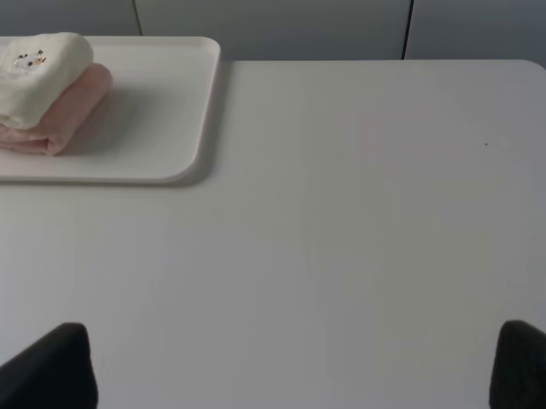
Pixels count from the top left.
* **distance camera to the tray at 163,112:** 589mm.
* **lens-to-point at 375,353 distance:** 393mm.
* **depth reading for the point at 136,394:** 372mm.
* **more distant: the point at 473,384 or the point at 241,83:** The point at 241,83.
